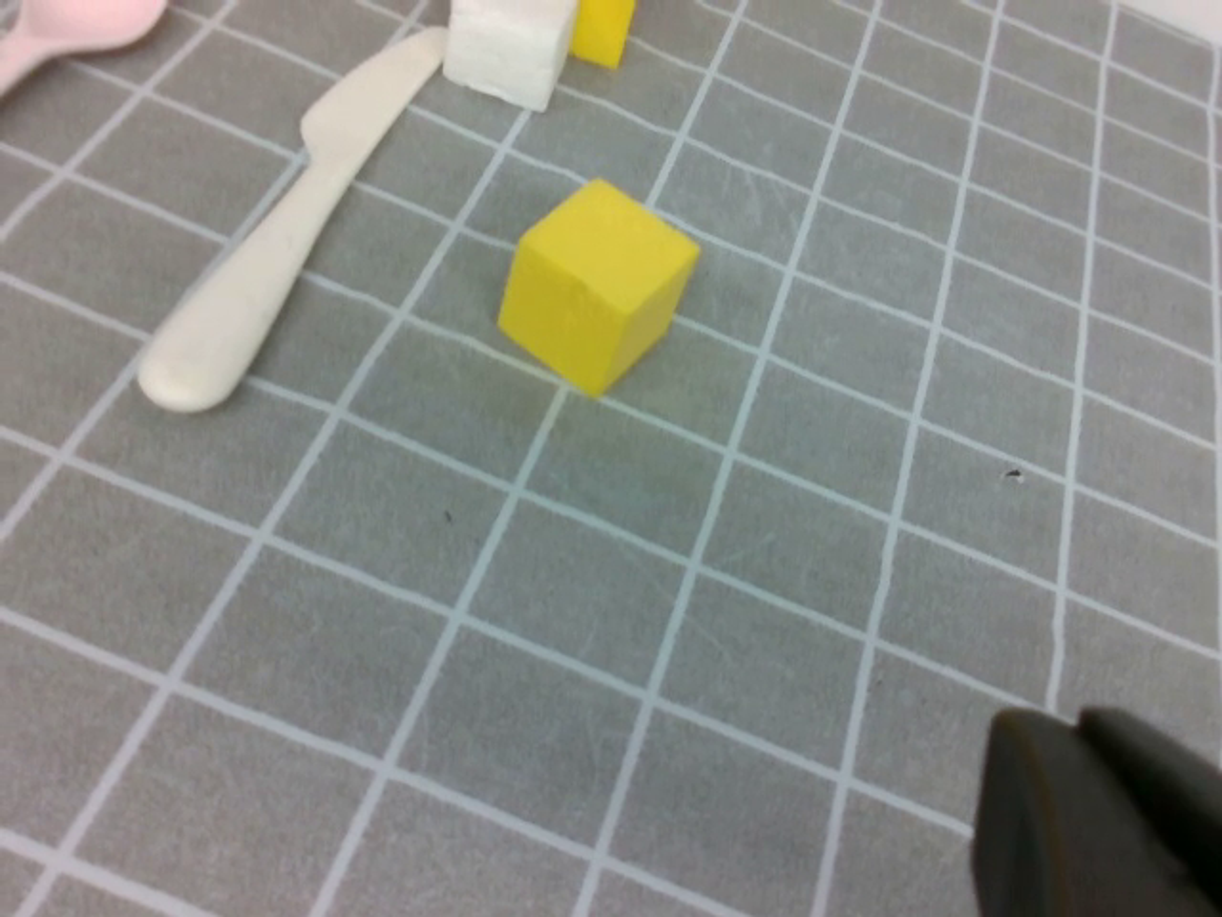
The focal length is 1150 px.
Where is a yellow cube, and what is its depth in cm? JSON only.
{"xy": [600, 272], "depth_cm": 29.1}
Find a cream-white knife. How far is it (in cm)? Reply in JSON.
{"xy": [201, 352], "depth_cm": 27.9}
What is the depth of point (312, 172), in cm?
32.9
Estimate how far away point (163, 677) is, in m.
0.244
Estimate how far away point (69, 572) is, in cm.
25.2
